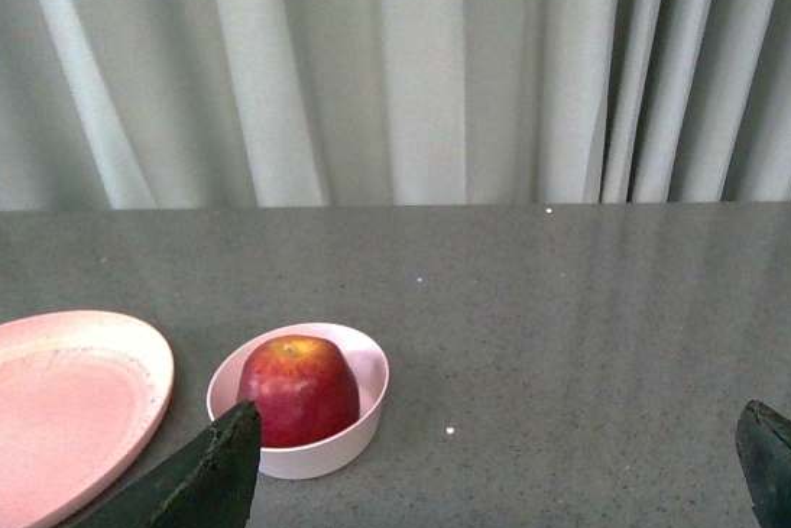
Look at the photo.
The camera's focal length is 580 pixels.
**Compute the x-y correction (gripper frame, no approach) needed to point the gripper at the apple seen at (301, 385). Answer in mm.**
left: 100 mm, down: 157 mm

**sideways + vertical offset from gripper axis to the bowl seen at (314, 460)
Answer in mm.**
left: 93 mm, down: 199 mm

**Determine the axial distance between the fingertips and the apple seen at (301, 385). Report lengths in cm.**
19.7 cm

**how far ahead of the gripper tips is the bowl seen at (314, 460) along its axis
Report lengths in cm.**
17.7 cm

